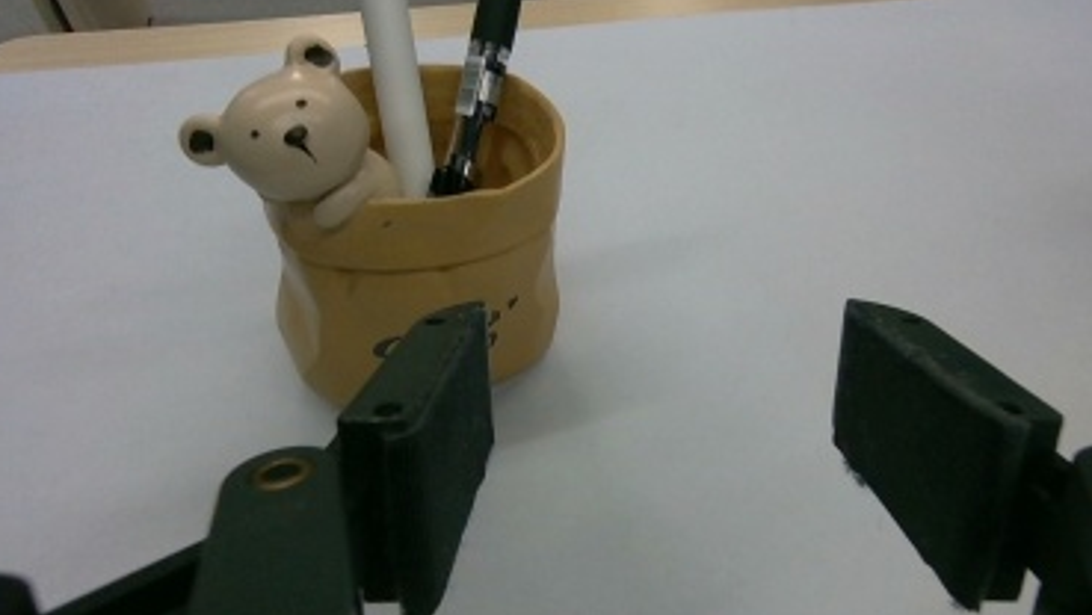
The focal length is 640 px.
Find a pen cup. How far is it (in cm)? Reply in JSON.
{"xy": [427, 252], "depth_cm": 15.1}
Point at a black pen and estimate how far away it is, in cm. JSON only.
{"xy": [495, 13], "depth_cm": 17.5}
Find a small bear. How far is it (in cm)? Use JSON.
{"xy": [288, 134], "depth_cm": 12.1}
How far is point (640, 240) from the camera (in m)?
0.263
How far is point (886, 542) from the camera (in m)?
0.179
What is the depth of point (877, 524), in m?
0.183
